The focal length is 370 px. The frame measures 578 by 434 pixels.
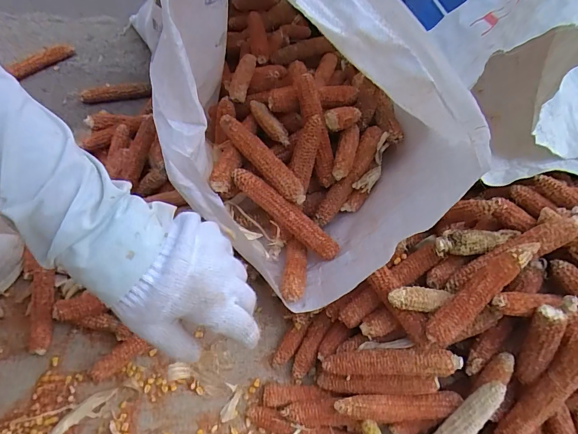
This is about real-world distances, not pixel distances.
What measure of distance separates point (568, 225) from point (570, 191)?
99mm

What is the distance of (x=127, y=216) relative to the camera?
0.27 meters

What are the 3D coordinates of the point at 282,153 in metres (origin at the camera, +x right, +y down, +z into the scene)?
(-0.010, -0.093, 0.542)

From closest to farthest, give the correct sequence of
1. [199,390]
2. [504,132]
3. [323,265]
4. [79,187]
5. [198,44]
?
[79,187] → [198,44] → [323,265] → [199,390] → [504,132]

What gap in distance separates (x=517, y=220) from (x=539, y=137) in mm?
170

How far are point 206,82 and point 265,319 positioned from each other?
36.9 cm

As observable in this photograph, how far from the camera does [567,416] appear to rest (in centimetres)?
45.3

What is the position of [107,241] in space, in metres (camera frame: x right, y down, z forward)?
(-0.125, 0.017, 0.256)

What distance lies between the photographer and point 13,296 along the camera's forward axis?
0.61 metres

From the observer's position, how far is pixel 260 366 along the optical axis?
57.3 centimetres

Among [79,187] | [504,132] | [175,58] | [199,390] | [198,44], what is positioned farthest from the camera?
[504,132]

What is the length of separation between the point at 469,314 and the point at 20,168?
445mm

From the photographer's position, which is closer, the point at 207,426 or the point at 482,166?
the point at 482,166

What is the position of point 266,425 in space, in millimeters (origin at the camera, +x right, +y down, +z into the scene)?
(-31, 286, 510)

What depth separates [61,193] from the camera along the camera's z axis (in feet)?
0.81

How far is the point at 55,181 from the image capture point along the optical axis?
0.809 feet

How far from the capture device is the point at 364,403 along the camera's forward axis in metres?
0.46

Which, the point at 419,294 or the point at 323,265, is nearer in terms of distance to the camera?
the point at 419,294

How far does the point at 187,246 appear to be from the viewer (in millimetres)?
285

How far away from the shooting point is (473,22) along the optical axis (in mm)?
600

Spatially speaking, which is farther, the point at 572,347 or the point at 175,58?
the point at 572,347

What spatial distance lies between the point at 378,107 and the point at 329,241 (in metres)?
0.24

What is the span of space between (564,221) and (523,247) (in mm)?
71
